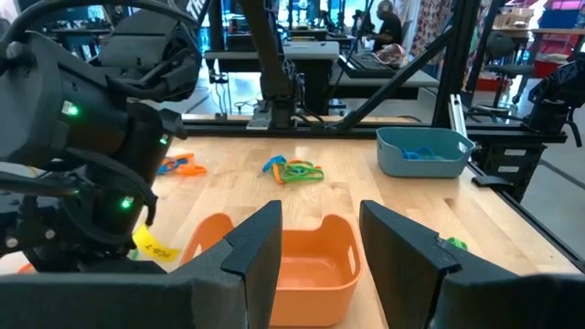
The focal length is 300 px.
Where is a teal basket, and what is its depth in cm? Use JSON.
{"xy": [435, 144], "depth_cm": 57.3}
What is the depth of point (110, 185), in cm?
21.3
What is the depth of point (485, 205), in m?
0.44
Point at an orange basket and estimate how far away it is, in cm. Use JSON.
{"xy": [320, 273], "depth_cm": 31.3}
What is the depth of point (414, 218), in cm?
40.7
